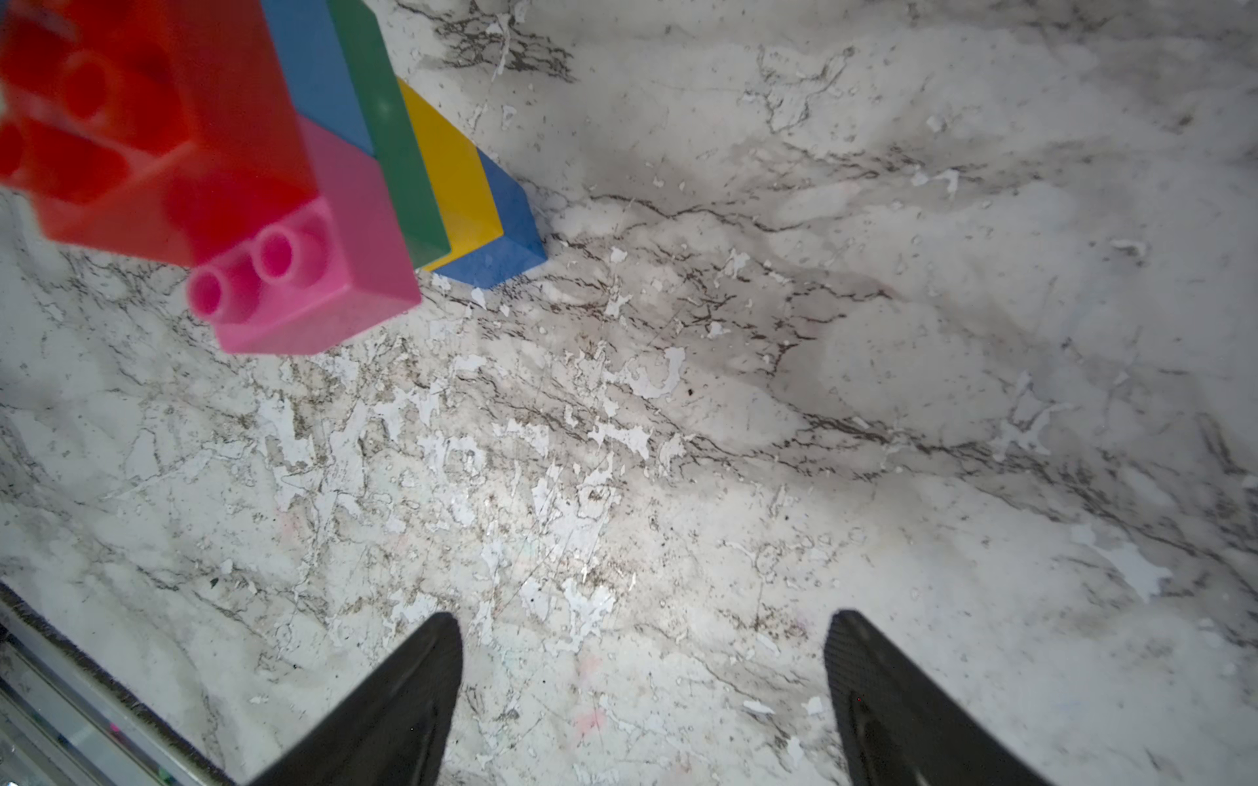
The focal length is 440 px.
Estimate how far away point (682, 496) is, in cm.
18.3
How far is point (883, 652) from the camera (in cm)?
8.1
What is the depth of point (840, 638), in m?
0.095
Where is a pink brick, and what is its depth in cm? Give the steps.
Pixel: (316, 280)
Opposite edges: (260, 353), (383, 176)
Size in pixels = sqrt((383 - 260)**2 + (353 - 176)**2) = 216 px
Physical size ~ 3.8 cm
Depth = focal length * physical size / size in pixels = 440 * 3.8 / 216 = 7.7 cm
